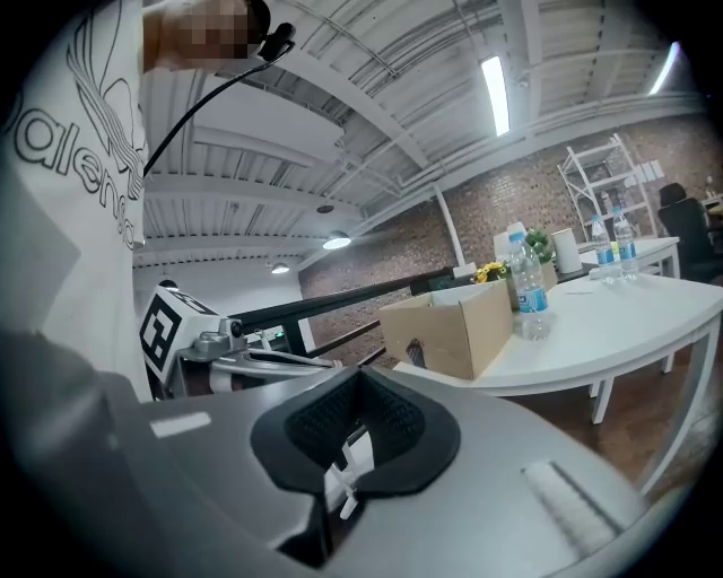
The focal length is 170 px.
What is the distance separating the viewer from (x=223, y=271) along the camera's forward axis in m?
3.352

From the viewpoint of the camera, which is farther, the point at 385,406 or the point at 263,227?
the point at 263,227

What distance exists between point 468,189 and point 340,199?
7.414 ft

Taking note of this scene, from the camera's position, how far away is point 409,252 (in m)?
3.082

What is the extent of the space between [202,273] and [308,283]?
2827 mm

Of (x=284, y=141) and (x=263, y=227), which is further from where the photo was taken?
(x=263, y=227)

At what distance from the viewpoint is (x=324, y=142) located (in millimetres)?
1385

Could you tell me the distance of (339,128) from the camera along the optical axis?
4.136 ft

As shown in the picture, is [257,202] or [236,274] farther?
[236,274]

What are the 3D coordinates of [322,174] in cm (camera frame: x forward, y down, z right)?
(216.8, -159.8, -57.0)

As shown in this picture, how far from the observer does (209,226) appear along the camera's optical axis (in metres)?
2.329

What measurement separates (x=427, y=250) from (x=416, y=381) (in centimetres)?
308.1

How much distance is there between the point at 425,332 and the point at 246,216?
3312mm

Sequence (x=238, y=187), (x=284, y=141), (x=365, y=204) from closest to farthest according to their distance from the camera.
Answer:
(x=284, y=141) → (x=238, y=187) → (x=365, y=204)

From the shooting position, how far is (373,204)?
3.393 m

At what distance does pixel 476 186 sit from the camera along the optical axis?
2225mm

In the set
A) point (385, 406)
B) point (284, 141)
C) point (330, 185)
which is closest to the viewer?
point (385, 406)

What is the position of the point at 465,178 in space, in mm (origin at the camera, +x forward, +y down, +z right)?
(2270, -1743, 1686)

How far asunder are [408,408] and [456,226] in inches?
121.11

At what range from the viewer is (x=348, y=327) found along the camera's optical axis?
148.79 inches

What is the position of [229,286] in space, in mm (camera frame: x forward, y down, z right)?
(3425, 9, -3098)

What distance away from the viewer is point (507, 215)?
78.60 inches

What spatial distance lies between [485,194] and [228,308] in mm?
5490
